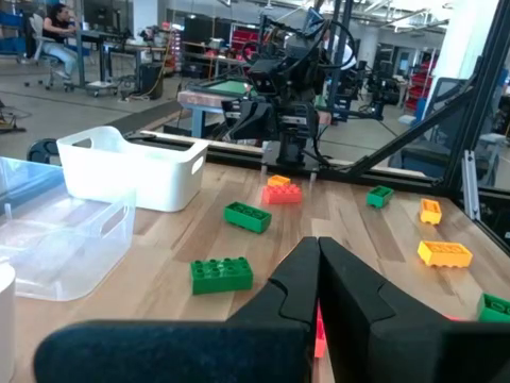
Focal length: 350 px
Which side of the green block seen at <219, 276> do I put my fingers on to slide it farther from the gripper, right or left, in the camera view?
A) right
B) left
A
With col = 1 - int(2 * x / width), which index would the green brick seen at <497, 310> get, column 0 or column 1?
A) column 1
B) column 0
B
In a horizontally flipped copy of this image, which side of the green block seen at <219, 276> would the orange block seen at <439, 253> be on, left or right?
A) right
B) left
B
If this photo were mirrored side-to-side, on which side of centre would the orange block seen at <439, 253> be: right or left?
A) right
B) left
B
